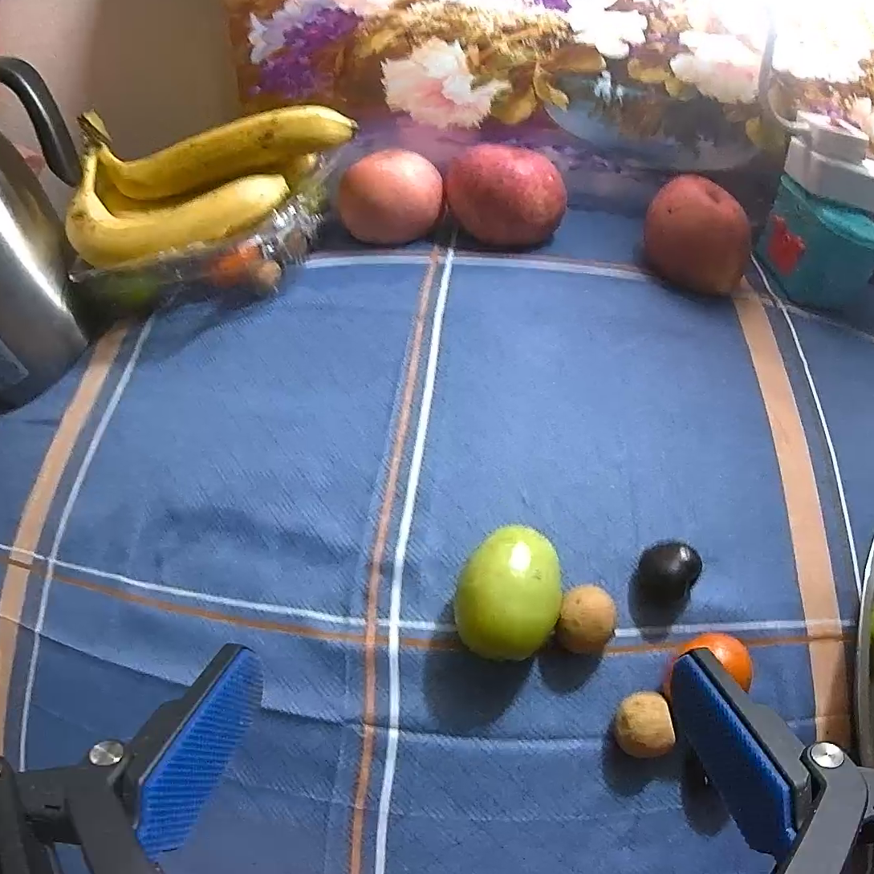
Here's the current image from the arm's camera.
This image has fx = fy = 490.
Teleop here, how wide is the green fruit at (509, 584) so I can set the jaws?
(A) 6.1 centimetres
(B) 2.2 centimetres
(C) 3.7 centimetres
C
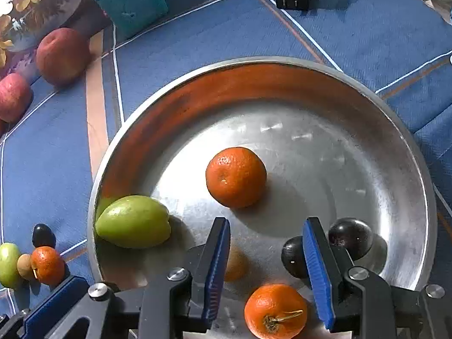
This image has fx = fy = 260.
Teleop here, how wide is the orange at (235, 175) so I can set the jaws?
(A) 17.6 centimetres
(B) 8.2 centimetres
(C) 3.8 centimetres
C
